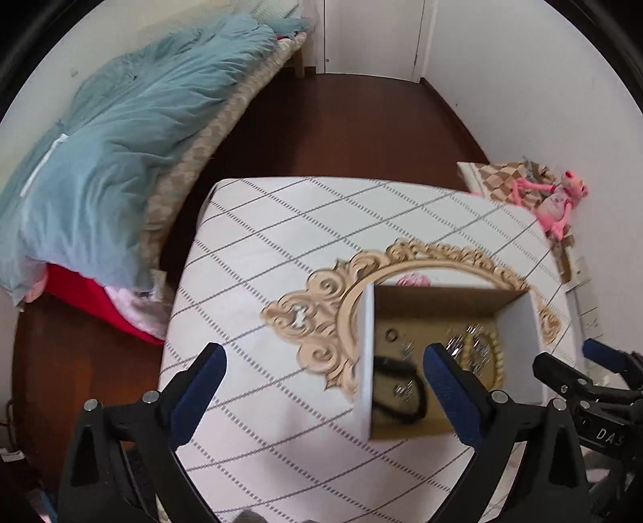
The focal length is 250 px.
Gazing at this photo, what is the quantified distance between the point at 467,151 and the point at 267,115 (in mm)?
1214

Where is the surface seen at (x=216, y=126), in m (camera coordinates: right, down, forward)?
(-0.249, -0.343, 0.464)

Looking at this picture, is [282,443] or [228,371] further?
[228,371]

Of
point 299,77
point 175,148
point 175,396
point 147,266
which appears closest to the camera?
point 175,396

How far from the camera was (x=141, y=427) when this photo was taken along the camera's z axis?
4.7cm

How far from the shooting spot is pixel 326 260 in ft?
0.915

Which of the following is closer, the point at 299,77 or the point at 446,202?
the point at 446,202

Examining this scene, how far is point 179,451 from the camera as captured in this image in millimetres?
176

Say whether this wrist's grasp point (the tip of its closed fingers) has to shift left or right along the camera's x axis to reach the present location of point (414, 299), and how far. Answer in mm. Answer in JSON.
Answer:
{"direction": "right", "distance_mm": 80}

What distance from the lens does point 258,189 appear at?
33.2 centimetres

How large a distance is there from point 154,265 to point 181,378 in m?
0.348

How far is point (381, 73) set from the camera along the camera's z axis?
1598 millimetres

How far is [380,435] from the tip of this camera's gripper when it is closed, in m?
0.098

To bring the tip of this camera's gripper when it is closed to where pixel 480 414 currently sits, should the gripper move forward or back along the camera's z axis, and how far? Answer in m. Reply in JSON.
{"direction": "back", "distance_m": 0.071}

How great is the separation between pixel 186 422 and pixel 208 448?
0.596ft

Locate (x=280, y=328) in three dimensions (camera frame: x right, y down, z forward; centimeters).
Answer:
(-4.4, 5.5, 24.4)

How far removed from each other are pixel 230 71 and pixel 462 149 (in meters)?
1.276

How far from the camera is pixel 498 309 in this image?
0.228 metres

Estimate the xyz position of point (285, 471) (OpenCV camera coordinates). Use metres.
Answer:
(-0.036, 0.188, 0.176)

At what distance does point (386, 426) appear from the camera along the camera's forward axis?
190 mm

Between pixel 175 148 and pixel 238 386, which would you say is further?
pixel 175 148

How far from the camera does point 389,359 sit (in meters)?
0.197

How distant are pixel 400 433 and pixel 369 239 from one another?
0.705ft

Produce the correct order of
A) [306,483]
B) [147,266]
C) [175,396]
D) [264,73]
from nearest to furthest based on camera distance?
[175,396] → [306,483] → [147,266] → [264,73]

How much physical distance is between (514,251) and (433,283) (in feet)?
0.544

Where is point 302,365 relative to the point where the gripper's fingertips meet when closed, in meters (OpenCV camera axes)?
(-0.020, 0.055, 0.096)

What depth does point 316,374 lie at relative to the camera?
0.223 metres
